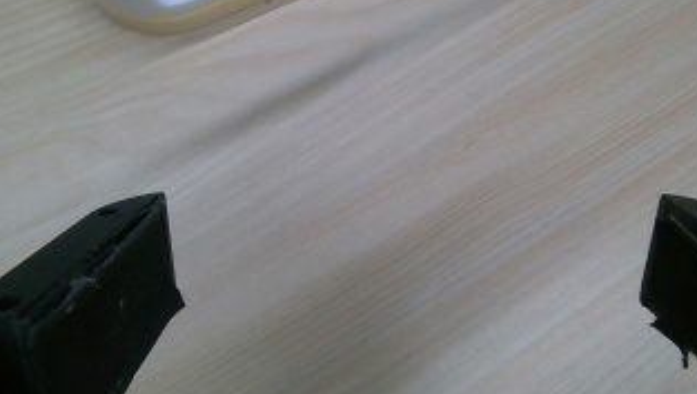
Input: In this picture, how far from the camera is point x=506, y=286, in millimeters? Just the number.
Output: 174
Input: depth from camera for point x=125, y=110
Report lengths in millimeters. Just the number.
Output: 184
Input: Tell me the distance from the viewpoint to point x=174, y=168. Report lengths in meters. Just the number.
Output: 0.179
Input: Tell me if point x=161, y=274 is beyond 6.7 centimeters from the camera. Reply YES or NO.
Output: YES
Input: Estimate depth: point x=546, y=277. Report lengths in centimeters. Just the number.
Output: 17.6
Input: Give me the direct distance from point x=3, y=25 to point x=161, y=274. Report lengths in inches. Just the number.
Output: 6.5
